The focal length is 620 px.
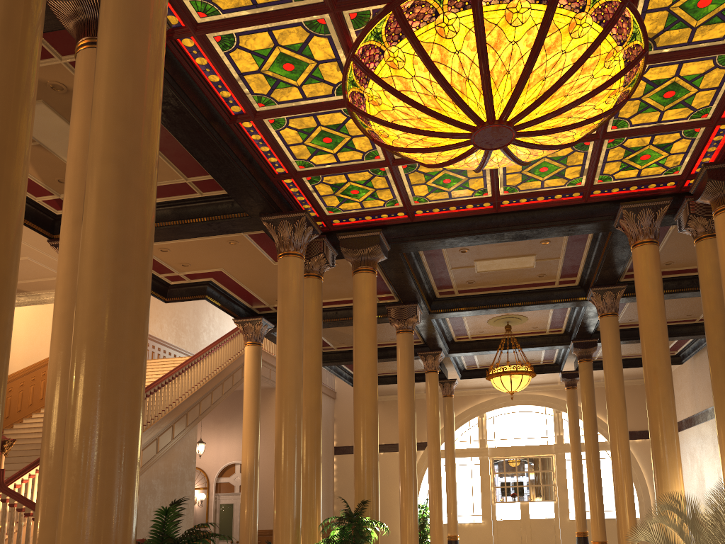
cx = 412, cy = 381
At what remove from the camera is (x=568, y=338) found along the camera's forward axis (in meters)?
16.1

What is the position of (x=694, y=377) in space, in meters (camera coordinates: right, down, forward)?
(8.72, -0.12, 18.96)

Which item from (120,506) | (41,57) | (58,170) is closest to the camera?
(120,506)

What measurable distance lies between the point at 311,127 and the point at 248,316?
6998 millimetres

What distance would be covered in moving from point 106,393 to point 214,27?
392 centimetres

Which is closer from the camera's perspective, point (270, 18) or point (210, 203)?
point (270, 18)

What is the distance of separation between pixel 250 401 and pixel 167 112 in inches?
283

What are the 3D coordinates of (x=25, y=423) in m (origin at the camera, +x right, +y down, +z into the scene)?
(-8.60, 0.93, 13.76)

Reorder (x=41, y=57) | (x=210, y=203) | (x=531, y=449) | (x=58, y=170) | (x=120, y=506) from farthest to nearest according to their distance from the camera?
(x=531, y=449) > (x=210, y=203) > (x=58, y=170) > (x=41, y=57) > (x=120, y=506)

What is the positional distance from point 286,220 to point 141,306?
17.5 feet

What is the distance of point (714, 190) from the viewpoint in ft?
24.5

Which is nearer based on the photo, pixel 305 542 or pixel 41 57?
pixel 41 57

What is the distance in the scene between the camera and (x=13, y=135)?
348cm

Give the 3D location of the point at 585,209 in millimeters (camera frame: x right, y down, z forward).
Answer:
(2482, -2490, 8892)

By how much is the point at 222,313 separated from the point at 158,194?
54.5 ft

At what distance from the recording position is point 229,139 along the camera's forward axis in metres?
6.79

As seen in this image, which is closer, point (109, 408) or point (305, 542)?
point (109, 408)

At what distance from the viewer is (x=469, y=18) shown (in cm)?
503

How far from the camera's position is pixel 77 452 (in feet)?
9.55

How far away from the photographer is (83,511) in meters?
2.86

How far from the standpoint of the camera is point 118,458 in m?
2.96

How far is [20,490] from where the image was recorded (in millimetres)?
9148

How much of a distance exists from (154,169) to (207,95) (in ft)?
11.0
